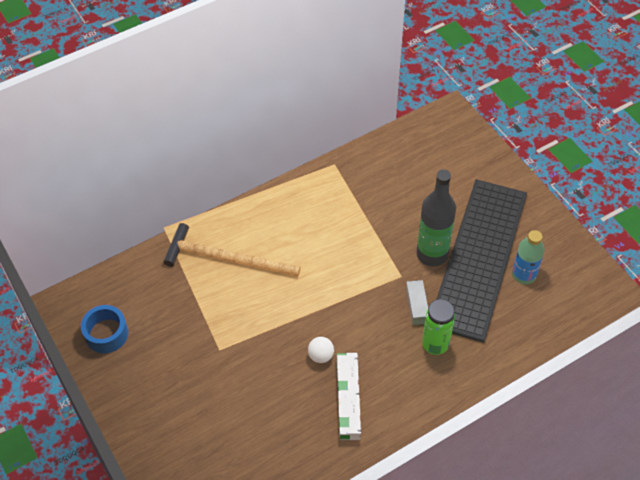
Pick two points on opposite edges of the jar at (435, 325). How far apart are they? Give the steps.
True span ≈ 5.7 cm
Endpoints: (425, 324), (451, 329)
Span in the image = √((451 − 425)² + (329 − 324)²) = 26 px
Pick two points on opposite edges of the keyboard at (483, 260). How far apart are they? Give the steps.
True span ≈ 12.9 cm
Endpoints: (452, 252), (505, 267)
Span in the image = √((505 − 452)² + (267 − 252)²) = 55 px
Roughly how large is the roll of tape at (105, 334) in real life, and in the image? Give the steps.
True span ≈ 10.7 cm
Endpoints: (97, 306), (111, 351)
Span in the image = √((111 − 97)² + (351 − 306)²) = 47 px
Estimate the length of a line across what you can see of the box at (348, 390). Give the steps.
True span ≈ 19.2 cm
Endpoints: (347, 353), (350, 439)
Span in the image = √((350 − 347)² + (439 − 353)²) = 86 px
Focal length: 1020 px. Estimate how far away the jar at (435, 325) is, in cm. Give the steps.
Distance = focal length × true span ÷ span in the image = 1020 × 5.7 ÷ 26 = 223.6 cm
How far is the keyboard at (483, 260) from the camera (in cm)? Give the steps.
Distance = focal length × true span ÷ span in the image = 1020 × 12.9 ÷ 55 = 239.2 cm
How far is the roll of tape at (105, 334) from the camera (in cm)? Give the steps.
Distance = focal length × true span ÷ span in the image = 1020 × 10.7 ÷ 47 = 232.2 cm
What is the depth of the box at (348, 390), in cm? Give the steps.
Distance = focal length × true span ÷ span in the image = 1020 × 19.2 ÷ 86 = 227.7 cm
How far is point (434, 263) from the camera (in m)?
2.373
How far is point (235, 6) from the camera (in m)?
2.419
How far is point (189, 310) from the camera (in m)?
2.325
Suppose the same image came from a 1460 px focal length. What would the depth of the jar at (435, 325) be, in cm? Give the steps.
Distance = focal length × true span ÷ span in the image = 1460 × 5.7 ÷ 26 = 320.1 cm
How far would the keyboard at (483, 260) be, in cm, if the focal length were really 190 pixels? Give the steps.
Distance = focal length × true span ÷ span in the image = 190 × 12.9 ÷ 55 = 44.6 cm
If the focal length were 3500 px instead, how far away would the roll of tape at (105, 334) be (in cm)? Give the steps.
Distance = focal length × true span ÷ span in the image = 3500 × 10.7 ÷ 47 = 796.8 cm
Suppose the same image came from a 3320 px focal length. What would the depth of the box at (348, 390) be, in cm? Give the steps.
Distance = focal length × true span ÷ span in the image = 3320 × 19.2 ÷ 86 = 741.2 cm
